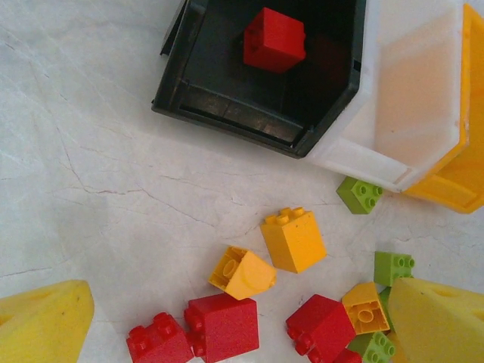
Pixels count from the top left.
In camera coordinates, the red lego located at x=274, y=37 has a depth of 0.225 m.
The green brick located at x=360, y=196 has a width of 0.038 m.
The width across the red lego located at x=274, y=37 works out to 0.052 m.
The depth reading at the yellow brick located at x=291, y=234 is 0.220 m.
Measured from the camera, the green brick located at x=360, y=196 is 0.274 m away.
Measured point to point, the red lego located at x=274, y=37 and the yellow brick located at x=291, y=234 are 0.149 m apart.
